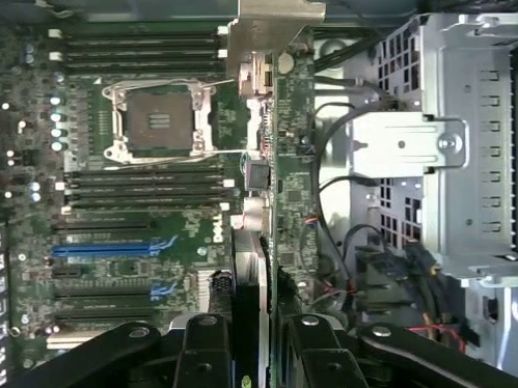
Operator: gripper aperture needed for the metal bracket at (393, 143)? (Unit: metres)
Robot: 0.05 meters
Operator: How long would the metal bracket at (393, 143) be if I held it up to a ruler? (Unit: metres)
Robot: 0.09 meters
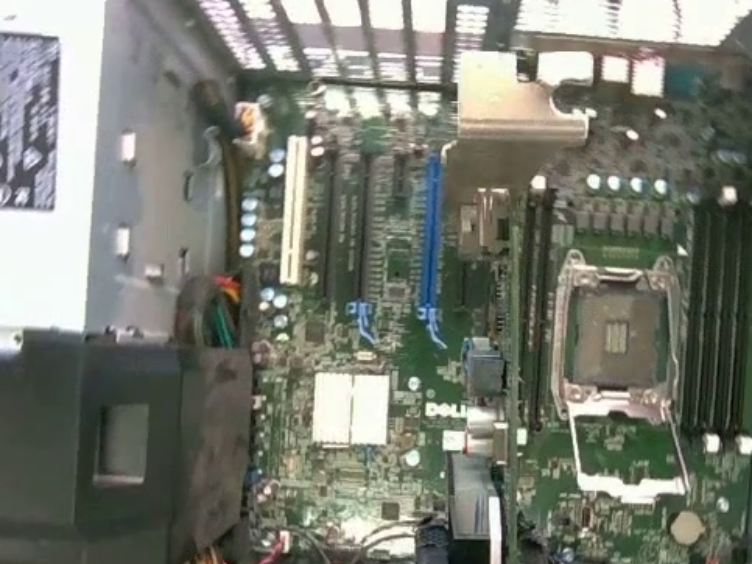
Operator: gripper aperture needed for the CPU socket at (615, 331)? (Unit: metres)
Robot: 0.08 meters
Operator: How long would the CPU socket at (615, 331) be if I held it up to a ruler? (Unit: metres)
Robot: 0.14 meters
